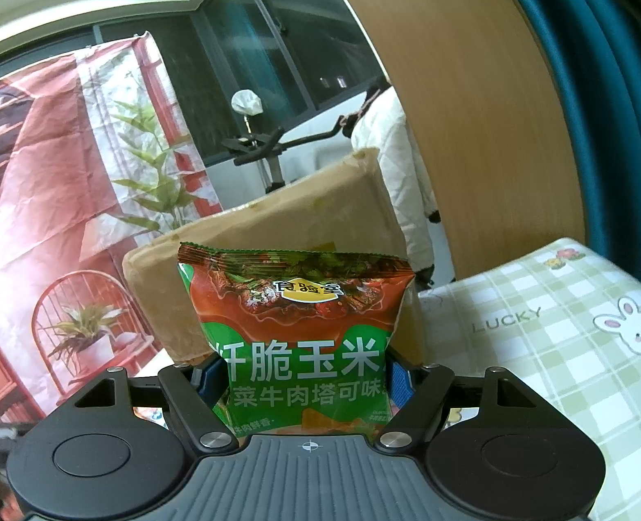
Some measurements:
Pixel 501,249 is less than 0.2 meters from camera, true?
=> Nope.
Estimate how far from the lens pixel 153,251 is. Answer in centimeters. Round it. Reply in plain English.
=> The z-distance from the camera to pixel 153,251 is 27 centimeters.
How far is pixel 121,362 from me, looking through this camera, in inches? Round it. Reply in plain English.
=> The camera is separated from pixel 121,362 by 34 inches.
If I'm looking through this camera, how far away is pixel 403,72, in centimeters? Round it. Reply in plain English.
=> The distance from the camera to pixel 403,72 is 50 centimeters.
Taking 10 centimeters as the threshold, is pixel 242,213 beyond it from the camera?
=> Yep.
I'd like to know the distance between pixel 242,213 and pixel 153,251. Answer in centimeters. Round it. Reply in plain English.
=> Pixel 242,213 and pixel 153,251 sit about 11 centimeters from each other.
